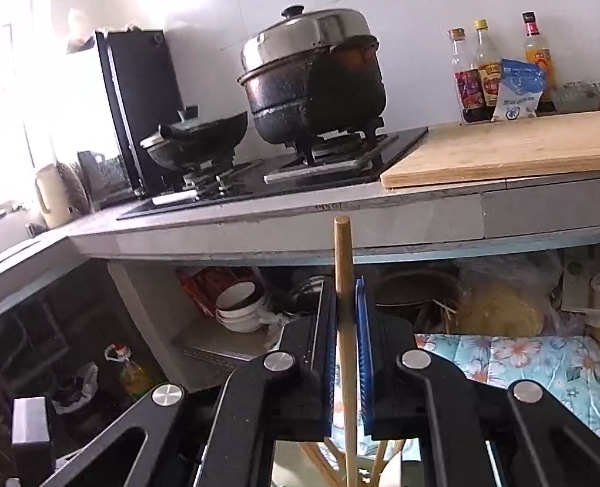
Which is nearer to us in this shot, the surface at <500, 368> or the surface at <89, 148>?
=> the surface at <500, 368>
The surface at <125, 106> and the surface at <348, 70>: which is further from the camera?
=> the surface at <125, 106>
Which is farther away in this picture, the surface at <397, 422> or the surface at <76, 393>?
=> the surface at <76, 393>
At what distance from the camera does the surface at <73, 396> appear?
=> around 104.6 cm
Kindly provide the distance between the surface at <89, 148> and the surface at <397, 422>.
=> around 171.4 cm
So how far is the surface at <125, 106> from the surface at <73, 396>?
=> around 104.4 cm
